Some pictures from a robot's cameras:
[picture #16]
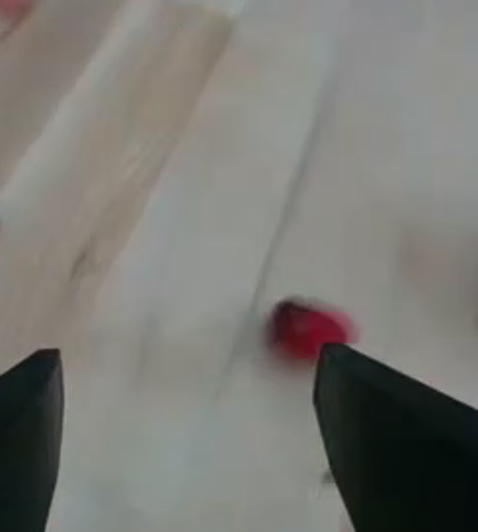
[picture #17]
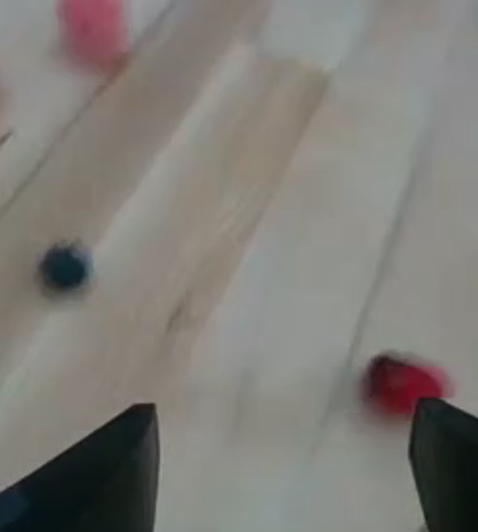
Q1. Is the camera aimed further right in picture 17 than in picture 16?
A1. no

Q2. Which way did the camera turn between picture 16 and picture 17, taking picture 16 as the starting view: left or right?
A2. left

